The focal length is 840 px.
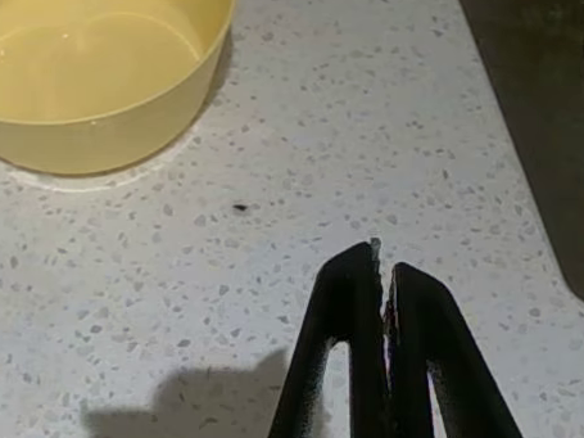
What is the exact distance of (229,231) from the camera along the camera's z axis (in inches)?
12.03

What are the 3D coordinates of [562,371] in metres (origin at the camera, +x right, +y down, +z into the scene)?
(0.093, 0.053, 0.282)

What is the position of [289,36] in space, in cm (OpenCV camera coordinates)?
(-0.1, -7.5, 35.9)

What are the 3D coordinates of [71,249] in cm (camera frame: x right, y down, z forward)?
(-7.8, 1.1, 29.8)

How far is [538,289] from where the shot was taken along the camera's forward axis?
11.78 inches

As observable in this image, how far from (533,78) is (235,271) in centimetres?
44.0

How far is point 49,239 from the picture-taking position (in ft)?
0.982

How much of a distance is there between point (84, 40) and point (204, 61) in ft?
0.233

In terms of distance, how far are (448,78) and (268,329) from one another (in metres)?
0.136

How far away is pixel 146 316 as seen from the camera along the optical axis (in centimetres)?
28.5

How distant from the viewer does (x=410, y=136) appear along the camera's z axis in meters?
0.334

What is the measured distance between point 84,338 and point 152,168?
0.238 ft

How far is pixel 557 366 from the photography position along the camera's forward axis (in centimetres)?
28.3

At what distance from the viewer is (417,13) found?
0.371 m

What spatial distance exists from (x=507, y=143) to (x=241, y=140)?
0.105 m

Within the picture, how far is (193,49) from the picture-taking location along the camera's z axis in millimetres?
344

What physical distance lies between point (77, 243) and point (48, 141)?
36 mm

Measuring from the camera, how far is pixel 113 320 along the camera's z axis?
28.4 centimetres
